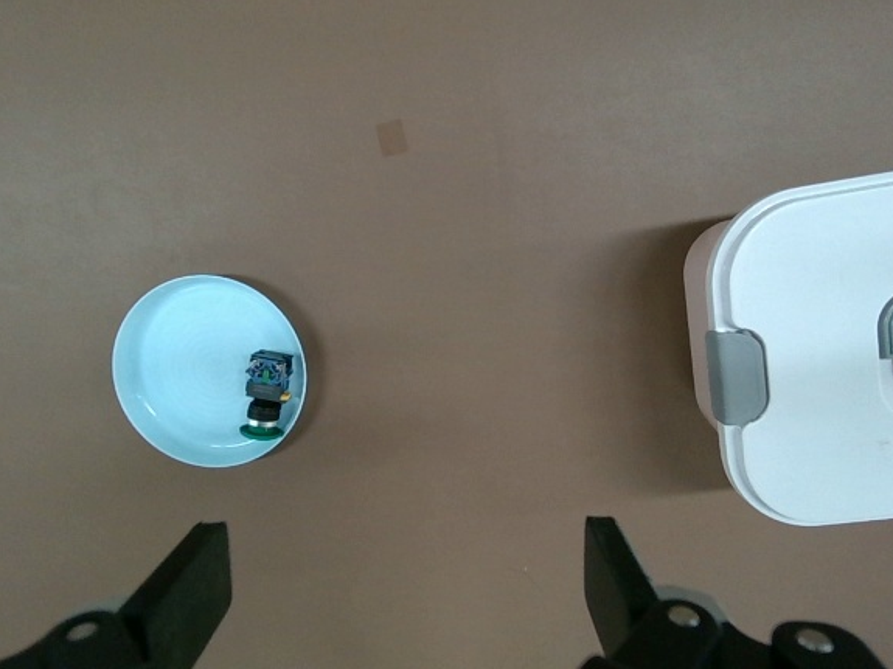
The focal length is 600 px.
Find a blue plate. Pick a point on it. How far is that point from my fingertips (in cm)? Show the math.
Where the fingertips would meet: pixel (411, 530), depth ≈ 16.4 cm
Blue plate: pixel (187, 339), depth ≈ 57.4 cm
Ahead = object depth - fingertip depth = 57.4 - 16.4 = 41.0 cm
Right of the fingertips ≈ -24.0 cm
Down from the fingertips ≈ -2.8 cm
Distance = √(ahead² + right² + down²) = √(41.0² + (-24.0)² + (-2.8)²) = 47.6 cm
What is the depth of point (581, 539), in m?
0.586
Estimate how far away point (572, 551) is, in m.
0.588
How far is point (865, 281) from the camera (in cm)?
39.1
